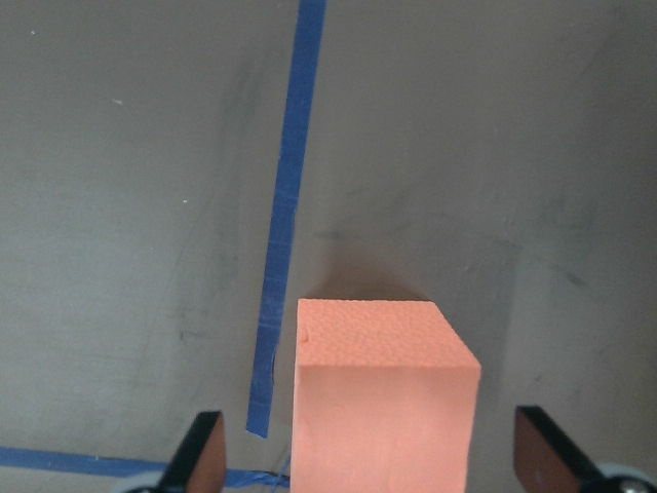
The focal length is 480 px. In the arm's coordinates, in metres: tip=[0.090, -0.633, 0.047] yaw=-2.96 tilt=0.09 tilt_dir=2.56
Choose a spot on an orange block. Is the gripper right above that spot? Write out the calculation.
Orange block: at (386, 377)
Spot straight below the gripper: (366, 420)
Error right in the image ≈ 0.006 m
Error up in the image ≈ 0.017 m
Image right, in the arm's axes = (cos(yaw), sin(yaw)) = (cos(-2.96), sin(-2.96)) = (-0.984, -0.181)
Image up, in the arm's axes = (-sin(yaw), cos(yaw)) = (0.181, -0.984)
Move = error right × image right + error up × image up = 0.006 × (-0.984, -0.181) + 0.017 × (0.181, -0.984) = (-0.003, -0.018) m
New position = tip + move = (0.090, -0.633) + (-0.003, -0.018) = (0.087, -0.651) m
Distance to move = √((-0.003)² + (-0.018)²) = 0.018 m
Lined up (within 0.02 m)? 0.018 < 0.02, so yes
